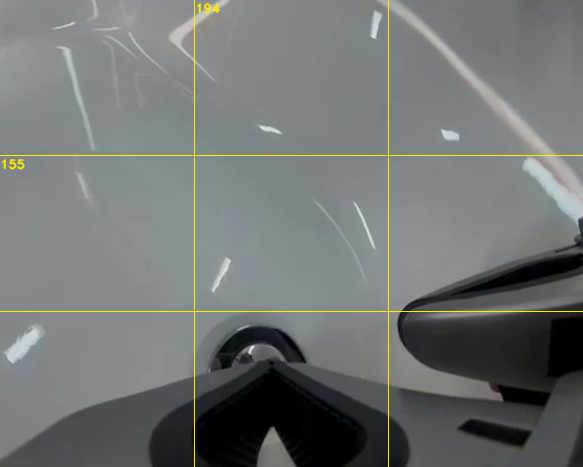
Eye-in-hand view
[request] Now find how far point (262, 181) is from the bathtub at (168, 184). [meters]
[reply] 0.077
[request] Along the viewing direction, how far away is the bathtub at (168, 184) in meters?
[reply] 0.150
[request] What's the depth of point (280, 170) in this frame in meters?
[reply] 0.189
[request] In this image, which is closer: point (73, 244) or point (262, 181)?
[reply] point (73, 244)
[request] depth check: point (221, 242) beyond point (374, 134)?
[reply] No
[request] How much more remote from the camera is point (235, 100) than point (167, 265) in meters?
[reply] 0.068
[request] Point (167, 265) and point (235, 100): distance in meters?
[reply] 0.171
